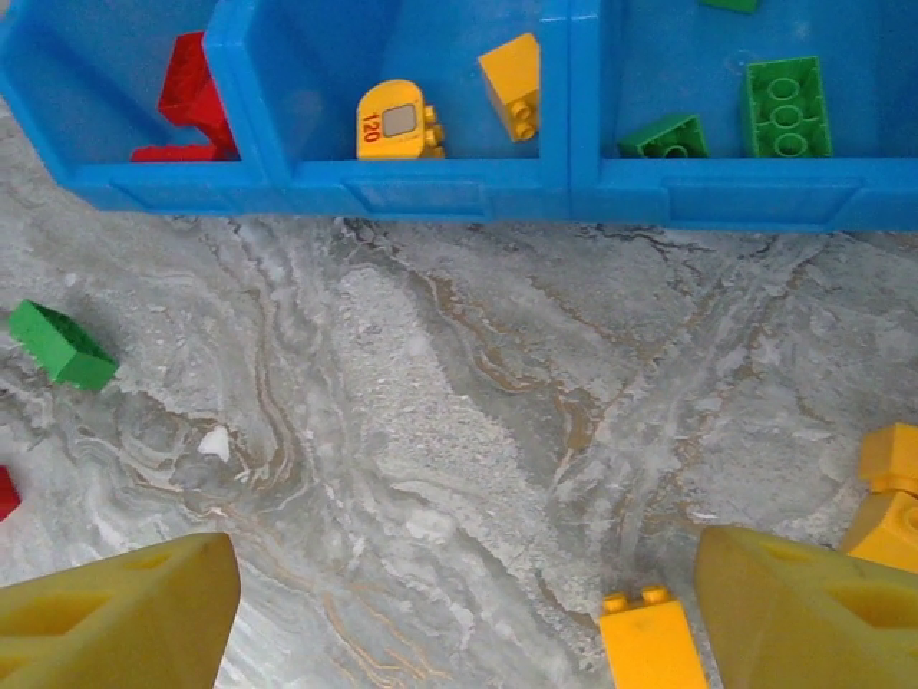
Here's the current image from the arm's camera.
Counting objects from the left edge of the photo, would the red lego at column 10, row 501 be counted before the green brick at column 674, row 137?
yes

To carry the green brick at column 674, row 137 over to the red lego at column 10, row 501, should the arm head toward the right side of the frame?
no

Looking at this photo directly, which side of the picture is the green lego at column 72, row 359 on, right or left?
left

